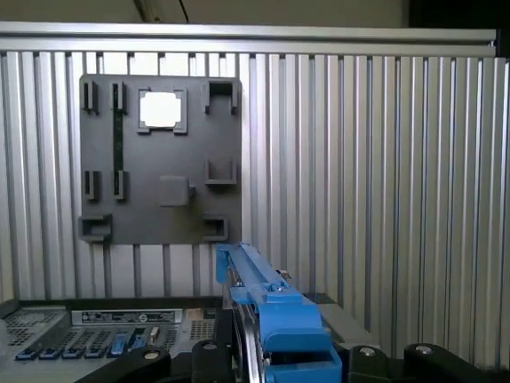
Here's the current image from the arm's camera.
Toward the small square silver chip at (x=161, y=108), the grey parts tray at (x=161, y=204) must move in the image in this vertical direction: up.
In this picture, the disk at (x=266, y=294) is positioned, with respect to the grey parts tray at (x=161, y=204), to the right.
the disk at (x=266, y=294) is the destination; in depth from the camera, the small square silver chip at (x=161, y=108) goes closer
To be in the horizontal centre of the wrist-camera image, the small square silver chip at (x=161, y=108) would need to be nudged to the right.
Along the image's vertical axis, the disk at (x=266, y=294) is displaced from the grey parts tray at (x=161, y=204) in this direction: down.
